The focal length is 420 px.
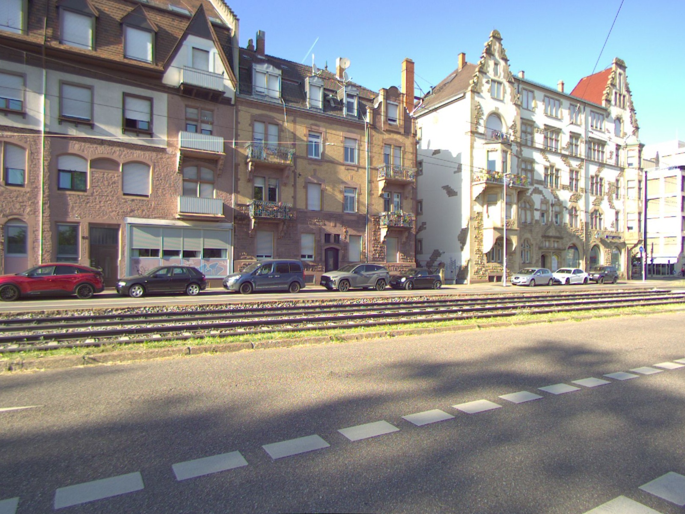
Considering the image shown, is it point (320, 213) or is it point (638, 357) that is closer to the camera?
point (638, 357)

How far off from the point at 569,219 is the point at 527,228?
24.2 ft

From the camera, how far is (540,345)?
755cm

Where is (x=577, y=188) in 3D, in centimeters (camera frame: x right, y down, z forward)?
(2508, -706, 4588)

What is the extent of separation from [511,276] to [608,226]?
2263cm

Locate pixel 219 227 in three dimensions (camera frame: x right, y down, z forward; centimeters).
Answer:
(-755, -175, 2571)

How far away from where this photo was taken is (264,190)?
27.2 meters

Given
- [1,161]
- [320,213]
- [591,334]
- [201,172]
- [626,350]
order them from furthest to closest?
[320,213], [201,172], [1,161], [591,334], [626,350]

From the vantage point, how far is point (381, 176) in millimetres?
31210

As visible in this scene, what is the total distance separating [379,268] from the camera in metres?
26.3

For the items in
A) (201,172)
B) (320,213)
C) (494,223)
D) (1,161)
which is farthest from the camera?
(494,223)

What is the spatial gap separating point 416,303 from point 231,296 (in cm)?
768

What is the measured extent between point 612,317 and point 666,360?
5058 millimetres

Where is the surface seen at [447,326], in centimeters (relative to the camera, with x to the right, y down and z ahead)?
(223, 142, 904)

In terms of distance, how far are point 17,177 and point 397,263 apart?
2422 centimetres

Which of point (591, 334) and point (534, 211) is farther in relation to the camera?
point (534, 211)

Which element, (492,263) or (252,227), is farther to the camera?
(492,263)

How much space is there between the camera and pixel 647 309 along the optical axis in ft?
44.0

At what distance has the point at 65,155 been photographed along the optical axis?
21.7m

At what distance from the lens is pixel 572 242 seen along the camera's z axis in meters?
45.8

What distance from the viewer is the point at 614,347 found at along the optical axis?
24.8ft

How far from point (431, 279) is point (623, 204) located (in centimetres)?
3497

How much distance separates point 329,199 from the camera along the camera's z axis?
2984 cm
